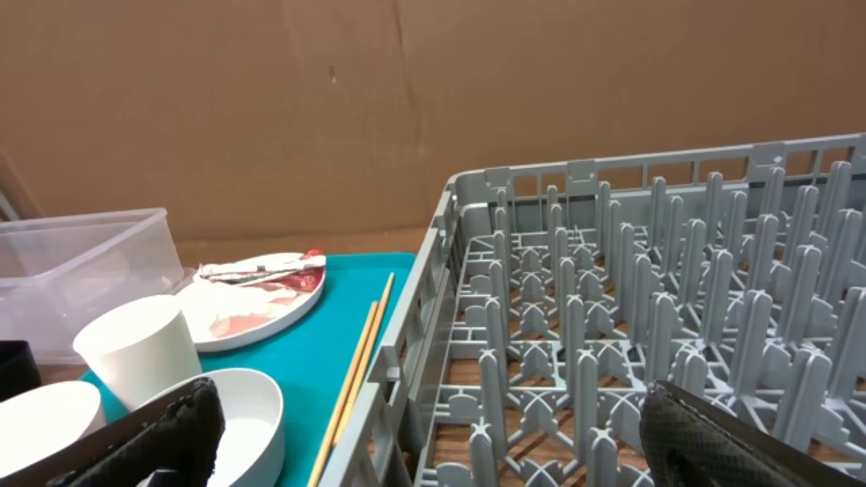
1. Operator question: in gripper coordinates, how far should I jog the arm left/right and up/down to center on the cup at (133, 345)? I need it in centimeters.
Left: 21.9 centimeters / down: 13.2 centimeters.
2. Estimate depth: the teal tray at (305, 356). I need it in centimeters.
About 41.3 centimeters.
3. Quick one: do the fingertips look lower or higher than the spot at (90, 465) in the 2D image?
Higher.
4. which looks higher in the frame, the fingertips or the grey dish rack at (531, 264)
The grey dish rack at (531, 264).
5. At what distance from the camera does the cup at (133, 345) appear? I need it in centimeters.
About 32.1 centimeters.
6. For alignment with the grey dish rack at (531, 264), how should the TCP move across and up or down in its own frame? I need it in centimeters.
Right: 10.5 centimeters / down: 14.3 centimeters.
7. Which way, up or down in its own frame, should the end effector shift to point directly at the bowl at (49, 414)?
Down.
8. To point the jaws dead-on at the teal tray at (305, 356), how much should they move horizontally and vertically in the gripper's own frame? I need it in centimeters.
Left: 11.8 centimeters / down: 19.8 centimeters.
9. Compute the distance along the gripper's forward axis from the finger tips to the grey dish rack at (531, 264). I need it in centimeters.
About 34.2 centimeters.
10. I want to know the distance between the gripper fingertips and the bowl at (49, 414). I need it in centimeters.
About 41.0 centimeters.
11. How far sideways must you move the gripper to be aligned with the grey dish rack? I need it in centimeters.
Right: 10.5 centimeters.
